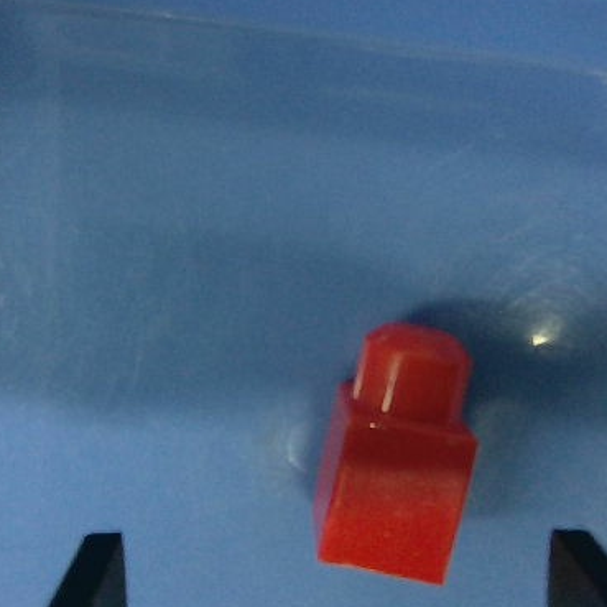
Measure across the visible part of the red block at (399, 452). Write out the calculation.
Actual size ~ 6.0 cm
Endpoints: (376, 571), (425, 328)
Apparent size = sqrt((425 - 376)**2 + (571 - 328)**2) = 248 px
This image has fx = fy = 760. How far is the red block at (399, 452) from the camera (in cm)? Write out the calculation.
Depth = focal length * actual size / apparent size = 760 * 6.0 / 248 = 18.4 cm
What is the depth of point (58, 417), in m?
0.214
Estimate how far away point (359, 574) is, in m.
0.220
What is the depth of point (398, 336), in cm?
19.3
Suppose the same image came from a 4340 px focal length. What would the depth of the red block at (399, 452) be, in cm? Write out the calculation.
Depth = focal length * actual size / apparent size = 4340 * 6.0 / 248 = 105.0 cm
